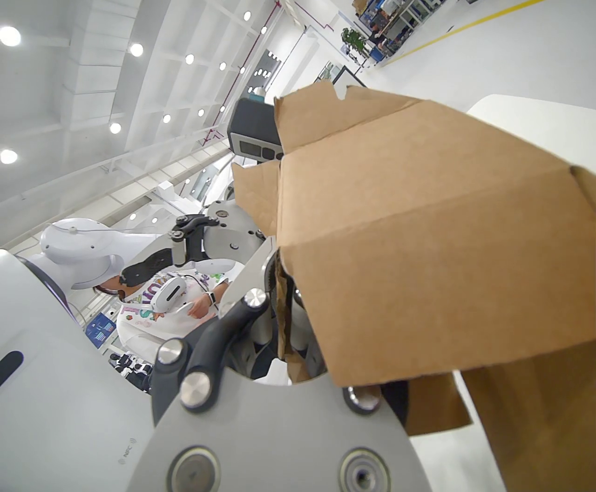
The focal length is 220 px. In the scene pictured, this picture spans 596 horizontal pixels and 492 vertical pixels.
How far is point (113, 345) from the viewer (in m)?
3.98

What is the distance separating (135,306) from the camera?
81.2cm

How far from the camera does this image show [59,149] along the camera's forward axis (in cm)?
360.9

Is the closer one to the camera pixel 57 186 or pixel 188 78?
pixel 57 186

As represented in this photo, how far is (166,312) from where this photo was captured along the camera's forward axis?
32.88 inches

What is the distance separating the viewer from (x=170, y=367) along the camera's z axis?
62mm

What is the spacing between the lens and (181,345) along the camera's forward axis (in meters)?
0.07

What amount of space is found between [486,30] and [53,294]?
8.225 feet

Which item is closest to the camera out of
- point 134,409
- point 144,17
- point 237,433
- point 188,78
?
point 237,433

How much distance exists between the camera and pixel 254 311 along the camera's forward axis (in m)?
0.08

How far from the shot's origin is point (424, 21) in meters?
2.59

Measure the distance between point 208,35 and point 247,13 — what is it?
101.3 cm

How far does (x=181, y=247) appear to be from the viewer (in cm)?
18.8

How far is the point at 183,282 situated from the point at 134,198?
5169mm

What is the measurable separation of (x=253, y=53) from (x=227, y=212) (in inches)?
268.46

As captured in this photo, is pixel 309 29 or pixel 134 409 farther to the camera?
pixel 309 29

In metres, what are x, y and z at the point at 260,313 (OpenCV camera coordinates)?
(-0.013, 0.029, 0.081)

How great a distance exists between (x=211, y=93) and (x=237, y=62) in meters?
1.04

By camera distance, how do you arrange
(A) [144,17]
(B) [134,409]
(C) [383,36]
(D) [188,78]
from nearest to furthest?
(B) [134,409], (C) [383,36], (A) [144,17], (D) [188,78]

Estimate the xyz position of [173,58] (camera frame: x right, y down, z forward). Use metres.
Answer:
(-2.386, -3.451, 4.179)

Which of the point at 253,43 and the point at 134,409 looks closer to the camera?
the point at 134,409

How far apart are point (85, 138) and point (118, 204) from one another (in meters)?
1.38

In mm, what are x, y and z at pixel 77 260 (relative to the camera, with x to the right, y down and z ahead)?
(-417, 53, 401)
